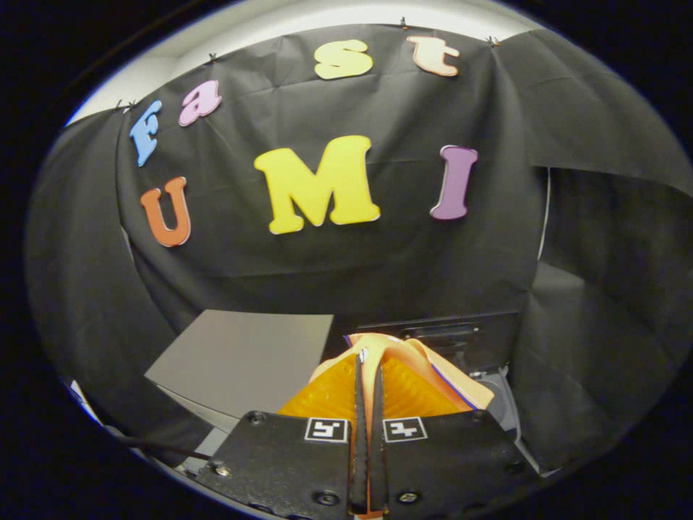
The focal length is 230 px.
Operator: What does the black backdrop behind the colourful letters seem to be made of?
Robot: It seems to be made of fabric, as it hangs in folds and creases.
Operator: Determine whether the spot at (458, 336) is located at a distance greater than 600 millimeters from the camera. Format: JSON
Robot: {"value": false}
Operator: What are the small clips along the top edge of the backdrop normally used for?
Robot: They are normally used to hold things such as cloth or paper in place.
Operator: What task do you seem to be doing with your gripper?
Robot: Gripping a peach-coloured, cloth-like item
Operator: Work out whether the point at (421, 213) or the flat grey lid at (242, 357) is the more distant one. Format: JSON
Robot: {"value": "point at (421, 213)"}
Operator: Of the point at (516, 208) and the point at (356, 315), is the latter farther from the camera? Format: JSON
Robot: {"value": true}
